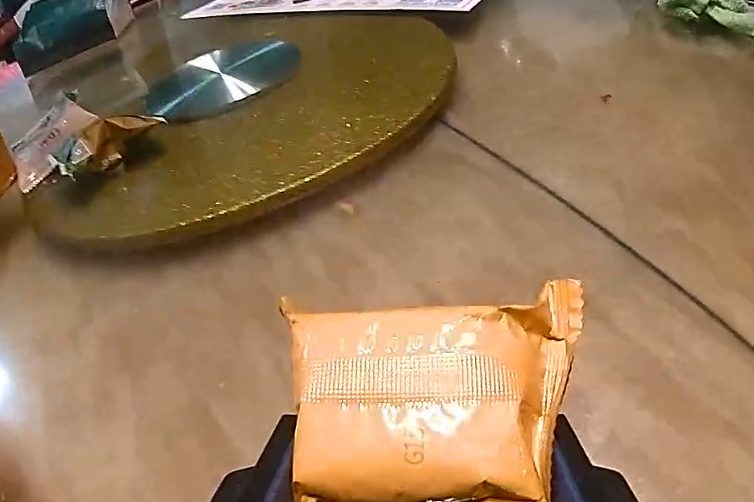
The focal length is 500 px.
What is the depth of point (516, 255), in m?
0.21
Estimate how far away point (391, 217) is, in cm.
22.8
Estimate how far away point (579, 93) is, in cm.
29.3
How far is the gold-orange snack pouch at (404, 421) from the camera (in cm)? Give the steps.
Real size ≈ 5.8 cm
Endpoints: (296, 428), (560, 411)
Apparent size = √((560 - 296)² + (428 - 411)²) = 265 px
Depth = focal length × real size / apparent size = 500 × 5.8 / 265 = 10.9 cm
